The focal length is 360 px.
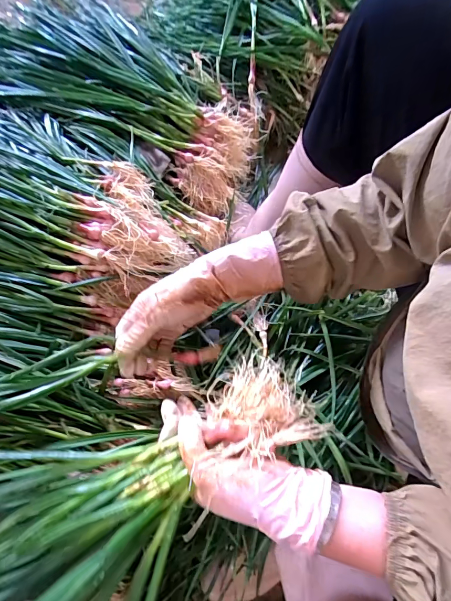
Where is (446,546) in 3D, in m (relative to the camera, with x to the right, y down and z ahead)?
(0.160, 0.180, 0.253)

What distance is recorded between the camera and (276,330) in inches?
25.71

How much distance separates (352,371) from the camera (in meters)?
0.605

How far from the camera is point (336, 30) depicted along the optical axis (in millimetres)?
842

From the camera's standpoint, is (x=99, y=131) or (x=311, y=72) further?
(x=311, y=72)

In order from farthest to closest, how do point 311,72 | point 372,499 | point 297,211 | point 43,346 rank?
point 311,72, point 43,346, point 297,211, point 372,499

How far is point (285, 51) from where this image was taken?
0.854 meters

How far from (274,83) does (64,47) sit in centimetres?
44.5

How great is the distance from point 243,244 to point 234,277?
3.8cm

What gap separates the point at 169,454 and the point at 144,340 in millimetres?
124

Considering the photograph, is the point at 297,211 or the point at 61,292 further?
the point at 61,292

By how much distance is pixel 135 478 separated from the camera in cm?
32.9

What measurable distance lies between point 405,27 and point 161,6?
85.7cm

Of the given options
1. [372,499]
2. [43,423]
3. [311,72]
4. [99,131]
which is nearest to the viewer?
[372,499]

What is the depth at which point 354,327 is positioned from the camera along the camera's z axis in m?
0.630

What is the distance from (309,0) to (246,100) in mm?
220

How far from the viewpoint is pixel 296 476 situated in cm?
30.1

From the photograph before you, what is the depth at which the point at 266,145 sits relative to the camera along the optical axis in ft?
3.098

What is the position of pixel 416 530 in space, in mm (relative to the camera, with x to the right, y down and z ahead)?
(145, 178, 267)

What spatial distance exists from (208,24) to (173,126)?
0.283 m

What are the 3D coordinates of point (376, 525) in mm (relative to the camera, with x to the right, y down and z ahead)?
(119, 180, 276)

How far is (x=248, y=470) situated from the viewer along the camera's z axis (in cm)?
29.7
